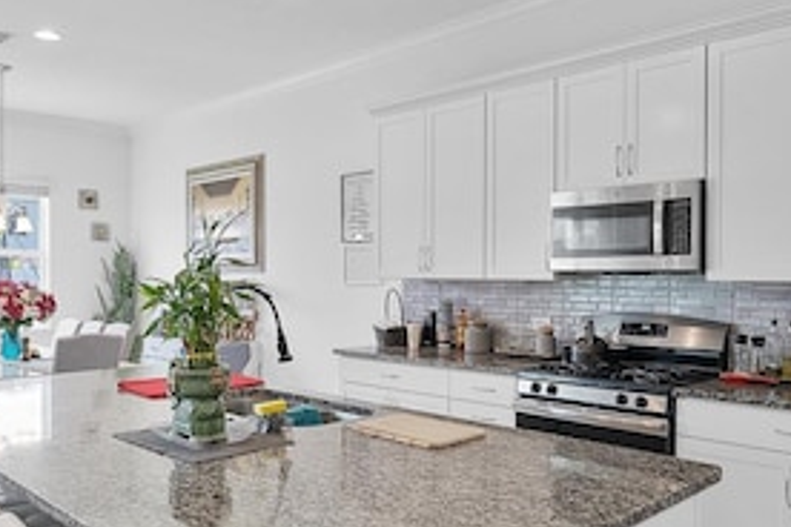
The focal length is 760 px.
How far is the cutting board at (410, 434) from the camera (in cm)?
205.1
